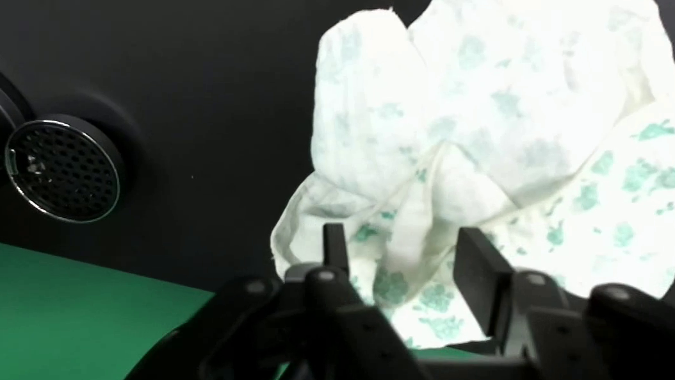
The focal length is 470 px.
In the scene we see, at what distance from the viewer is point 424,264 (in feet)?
0.628

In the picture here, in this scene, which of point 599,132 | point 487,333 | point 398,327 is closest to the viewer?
point 487,333

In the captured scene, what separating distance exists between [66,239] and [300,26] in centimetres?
29.7

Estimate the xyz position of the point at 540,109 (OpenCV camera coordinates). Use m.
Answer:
(0.075, -0.030, 0.177)

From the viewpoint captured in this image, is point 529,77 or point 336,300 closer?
point 336,300

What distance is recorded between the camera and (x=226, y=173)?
39.0cm

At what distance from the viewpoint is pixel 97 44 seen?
340 millimetres

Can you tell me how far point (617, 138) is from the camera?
0.594ft

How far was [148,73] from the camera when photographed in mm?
350

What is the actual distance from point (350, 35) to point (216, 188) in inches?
9.42

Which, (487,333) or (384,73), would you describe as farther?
(384,73)

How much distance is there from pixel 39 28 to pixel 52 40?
1.1 centimetres

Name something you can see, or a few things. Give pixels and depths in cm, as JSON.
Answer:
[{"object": "round perforated tray", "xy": [65, 169], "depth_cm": 35.5}, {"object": "white cloth", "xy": [501, 117], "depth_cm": 18.0}]

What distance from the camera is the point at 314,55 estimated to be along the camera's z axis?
0.339 metres

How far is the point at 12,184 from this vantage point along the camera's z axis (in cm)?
40.0

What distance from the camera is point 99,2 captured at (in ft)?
1.070

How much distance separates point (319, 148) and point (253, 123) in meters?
0.177

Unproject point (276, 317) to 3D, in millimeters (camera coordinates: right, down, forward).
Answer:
(-15, 31, 114)
